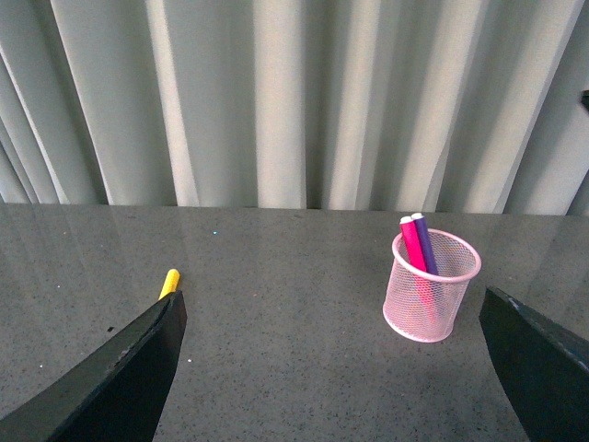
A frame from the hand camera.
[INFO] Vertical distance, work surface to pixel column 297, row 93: 207 millimetres
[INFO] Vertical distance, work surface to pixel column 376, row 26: 298 millimetres
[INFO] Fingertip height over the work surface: 244 millimetres
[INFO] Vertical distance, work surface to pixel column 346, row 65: 246 millimetres
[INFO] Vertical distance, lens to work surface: 314 millimetres
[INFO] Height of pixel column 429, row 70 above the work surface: 242 millimetres
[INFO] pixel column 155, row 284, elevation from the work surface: 0 millimetres
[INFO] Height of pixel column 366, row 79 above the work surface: 229 millimetres
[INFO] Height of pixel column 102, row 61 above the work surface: 245 millimetres
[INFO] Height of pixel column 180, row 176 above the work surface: 63 millimetres
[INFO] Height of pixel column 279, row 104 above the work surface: 189 millimetres
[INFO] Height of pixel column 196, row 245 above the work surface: 0 millimetres
